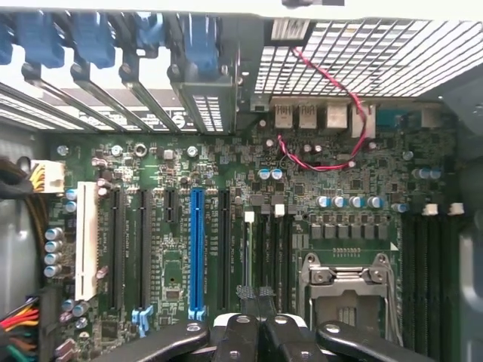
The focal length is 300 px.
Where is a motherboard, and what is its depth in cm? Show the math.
Location: (200, 216)
Edges: (49, 245), (401, 224)
Size in the image = √((401 − 49)² + (245 − 224)²) = 353 px
True size ≈ 26.9 cm
Depth = focal length × true size / size in the image = 300 × 26.9 / 353 = 22.9 cm
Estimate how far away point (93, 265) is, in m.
0.219
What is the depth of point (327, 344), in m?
0.086
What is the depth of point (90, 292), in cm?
21.5
